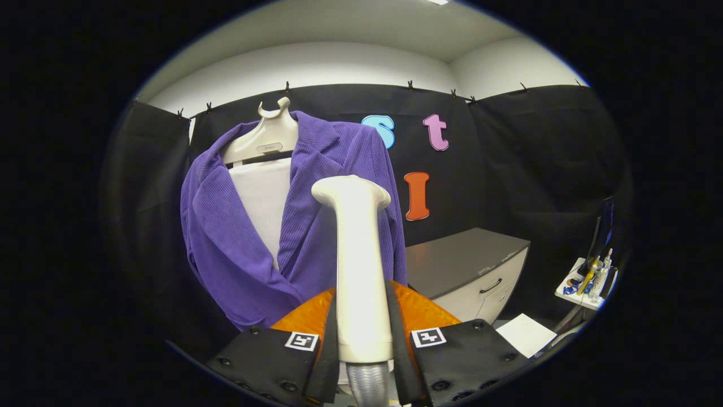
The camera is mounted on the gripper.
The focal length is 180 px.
the purple jacket seen at 226,237 or the spot at pixel 514,186 in front = the purple jacket seen at 226,237
the spot at pixel 369,176 compared to the spot at pixel 256,117, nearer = the spot at pixel 369,176
distance the spot at pixel 369,176 to the purple jacket seen at 226,237 = 0.30 m
the spot at pixel 345,273 distance from viewpoint = 0.12 m
the spot at pixel 322,304 depth estimate = 0.10 m
